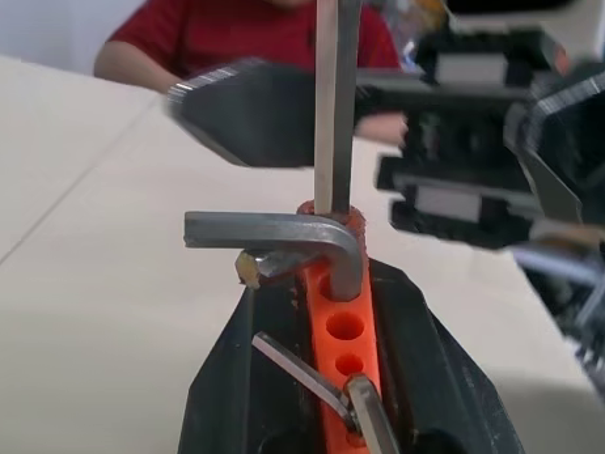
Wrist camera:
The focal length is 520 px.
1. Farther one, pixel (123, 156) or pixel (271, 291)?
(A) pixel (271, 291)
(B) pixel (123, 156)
B
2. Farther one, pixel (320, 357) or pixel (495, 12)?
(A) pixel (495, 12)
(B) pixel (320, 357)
A
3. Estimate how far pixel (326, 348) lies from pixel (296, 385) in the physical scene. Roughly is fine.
7 millimeters
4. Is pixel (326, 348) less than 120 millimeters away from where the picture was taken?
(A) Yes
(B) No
A
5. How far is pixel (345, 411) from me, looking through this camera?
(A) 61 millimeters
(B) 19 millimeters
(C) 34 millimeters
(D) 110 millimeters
A
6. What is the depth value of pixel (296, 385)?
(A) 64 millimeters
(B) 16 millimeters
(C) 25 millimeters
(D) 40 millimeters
A
